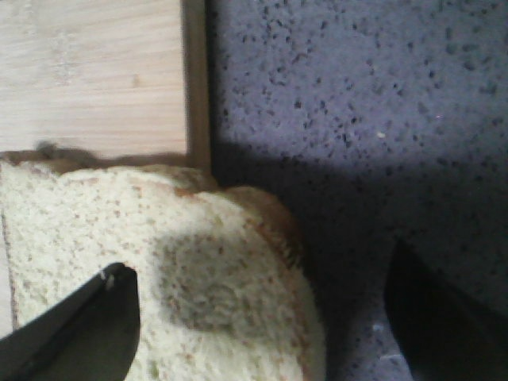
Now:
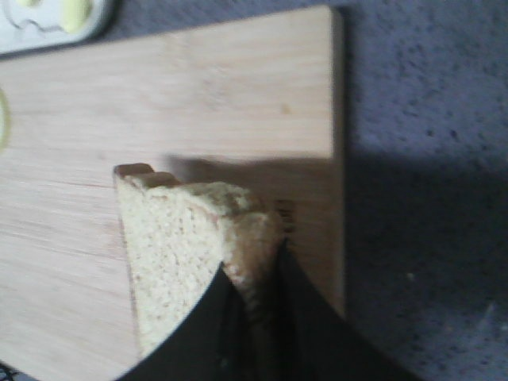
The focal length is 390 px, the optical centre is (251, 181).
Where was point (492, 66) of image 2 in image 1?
[361, 21]
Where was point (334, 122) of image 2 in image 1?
[189, 94]
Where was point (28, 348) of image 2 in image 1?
out of view
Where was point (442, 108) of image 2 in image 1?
[310, 74]
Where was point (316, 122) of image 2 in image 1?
[169, 95]
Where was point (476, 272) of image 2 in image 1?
[351, 266]
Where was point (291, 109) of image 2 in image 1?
[143, 79]
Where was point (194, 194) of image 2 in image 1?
moved
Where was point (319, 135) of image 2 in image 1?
[173, 110]
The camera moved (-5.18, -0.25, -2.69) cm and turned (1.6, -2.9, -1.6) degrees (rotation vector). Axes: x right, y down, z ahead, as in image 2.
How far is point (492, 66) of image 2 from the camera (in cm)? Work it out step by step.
In image 1: (361, 21)
Lens distortion: small
Corrected for the turn = (361, 21) rotated by (-1.6, 2.9, 1.6) degrees = (386, 35)
Shift in x = 386 - 492 = -106 px
Pixels from centre = 386 - 251 = 135 px
Depth = (focal length · move right - pixels from centre · move ahead) / shift = (390 · (-5.18) - 135 · (-2.69)) / (-106) = (-2020.2 - (-363.15)) / (-106) = -1657.05 / (-106) = 15.6 cm
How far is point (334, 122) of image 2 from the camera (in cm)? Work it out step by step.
In image 1: (189, 94)
Lens distortion: small
Corrected for the turn = (189, 94) rotated by (-1.6, 2.9, 1.6) degrees = (212, 104)
Shift in x = 212 - 334 = -122 px
Pixels from centre = 212 - 251 = -39 px
Depth = (focal length · move right - pixels from centre · move ahead) / shift = (390 · (-5.18) - (-39) · (-2.69)) / (-122) = (-2020.2 - 104.91) / (-122) = -2125.11 / (-122) = 17.4 cm
